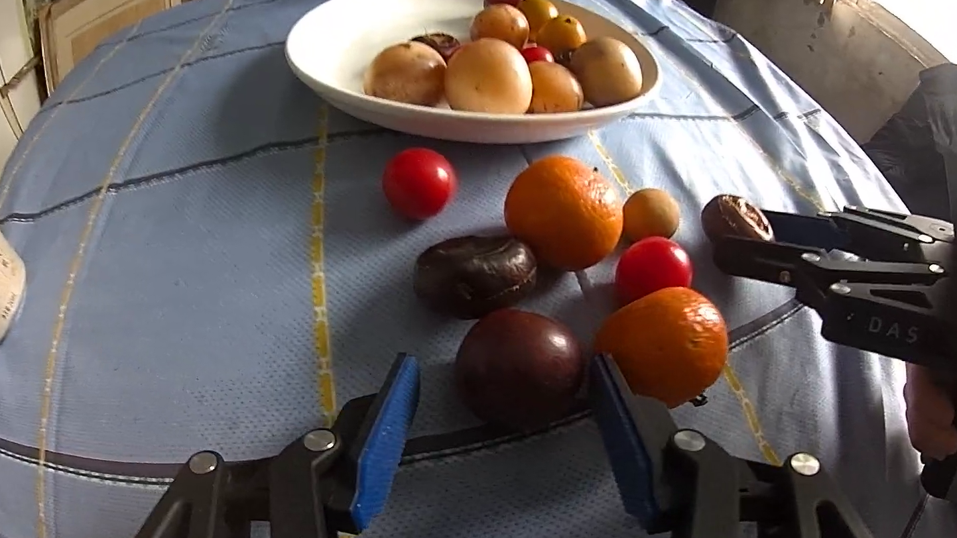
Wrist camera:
[request] how wide would u say the red tomato near (418,179) is
Report lengths in cm. No need to be exact.
[reply] 3
[request] Estimate the camera's range to the white oval ceramic dish near (330,45). Report lengths in cm. No need to be exact.
[reply] 24
